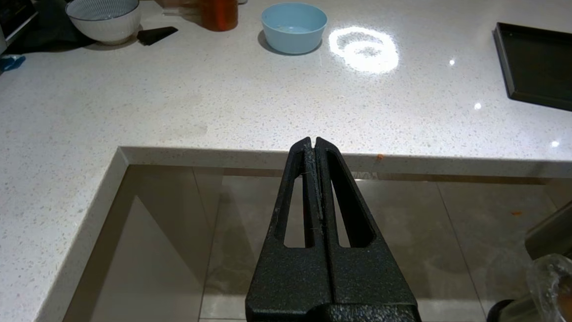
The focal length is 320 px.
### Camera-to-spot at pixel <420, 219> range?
Approximately 1390 mm.

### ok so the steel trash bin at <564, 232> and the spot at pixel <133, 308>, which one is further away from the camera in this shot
The steel trash bin at <564, 232>.

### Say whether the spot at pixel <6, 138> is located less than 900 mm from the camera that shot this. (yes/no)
Yes.

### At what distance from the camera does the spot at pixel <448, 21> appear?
Approximately 695 mm.

